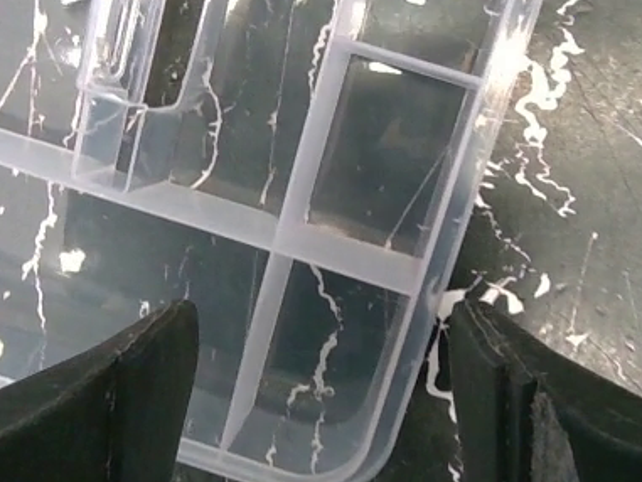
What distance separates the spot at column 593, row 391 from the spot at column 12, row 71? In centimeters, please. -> 15.3 cm.
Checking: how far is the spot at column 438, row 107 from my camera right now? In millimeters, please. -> 155 mm.
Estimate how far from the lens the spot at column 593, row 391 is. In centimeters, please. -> 8.9 cm.
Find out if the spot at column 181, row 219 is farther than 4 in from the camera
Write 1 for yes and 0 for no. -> 1
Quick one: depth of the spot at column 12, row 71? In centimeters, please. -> 16.9 cm.
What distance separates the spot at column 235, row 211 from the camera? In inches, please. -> 6.6 in.
